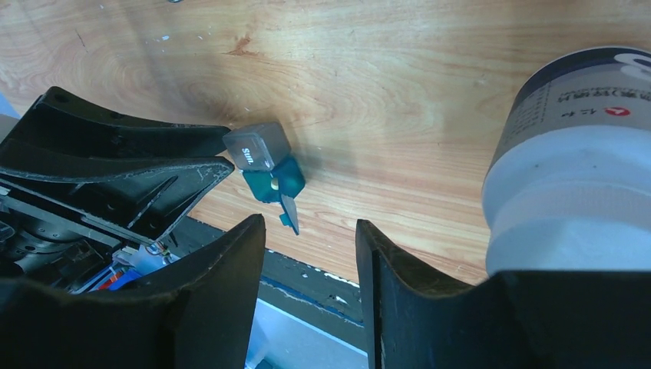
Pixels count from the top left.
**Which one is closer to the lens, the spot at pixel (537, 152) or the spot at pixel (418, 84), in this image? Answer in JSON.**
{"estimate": "spot at pixel (537, 152)"}

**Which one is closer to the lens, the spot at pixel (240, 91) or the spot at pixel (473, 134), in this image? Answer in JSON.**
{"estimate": "spot at pixel (473, 134)"}

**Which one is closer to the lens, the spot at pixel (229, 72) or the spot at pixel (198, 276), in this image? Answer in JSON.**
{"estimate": "spot at pixel (198, 276)"}

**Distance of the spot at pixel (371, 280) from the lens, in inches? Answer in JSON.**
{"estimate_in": 4}

